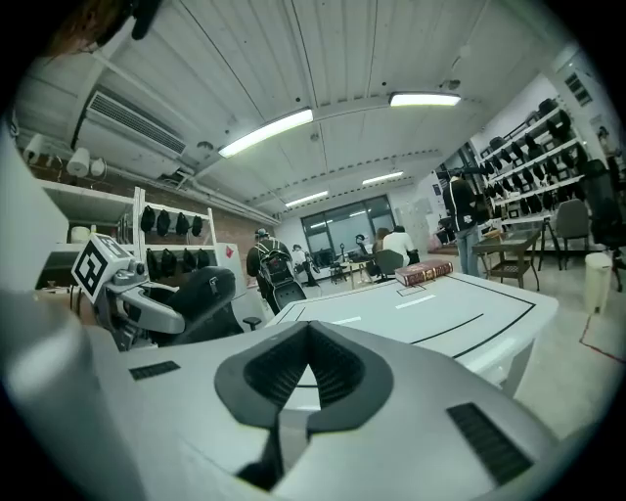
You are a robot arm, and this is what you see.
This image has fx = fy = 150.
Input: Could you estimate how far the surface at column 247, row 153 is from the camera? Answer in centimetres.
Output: 208.5 cm
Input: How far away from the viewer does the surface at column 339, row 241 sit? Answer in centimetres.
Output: 443.8 cm
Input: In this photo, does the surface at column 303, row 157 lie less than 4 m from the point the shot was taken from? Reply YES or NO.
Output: YES
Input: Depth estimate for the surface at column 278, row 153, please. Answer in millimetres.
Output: 2330 mm
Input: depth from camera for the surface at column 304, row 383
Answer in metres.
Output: 0.220 m
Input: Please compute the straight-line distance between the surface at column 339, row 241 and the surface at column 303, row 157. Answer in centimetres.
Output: 259.5 cm
